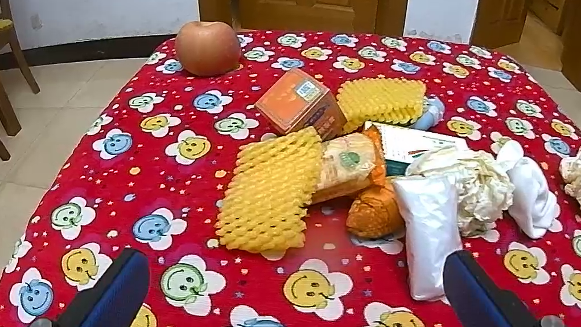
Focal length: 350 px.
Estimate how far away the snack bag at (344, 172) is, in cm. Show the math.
Physical size: about 3.9 cm
Endpoints: (337, 138), (350, 195)
Size in the image = sqrt((350 - 337)^2 + (195 - 138)^2) = 58 px
Depth = focal length * physical size / size in the image = 350 * 3.9 / 58 = 23.5 cm
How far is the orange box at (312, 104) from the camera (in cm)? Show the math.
Physical size: about 4.6 cm
Endpoints: (283, 134), (329, 88)
Size in the image = sqrt((329 - 283)^2 + (134 - 88)^2) = 65 px
Depth = focal length * physical size / size in the image = 350 * 4.6 / 65 = 24.8 cm
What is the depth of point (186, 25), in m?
0.366
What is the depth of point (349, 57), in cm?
42.7
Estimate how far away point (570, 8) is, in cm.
171.4
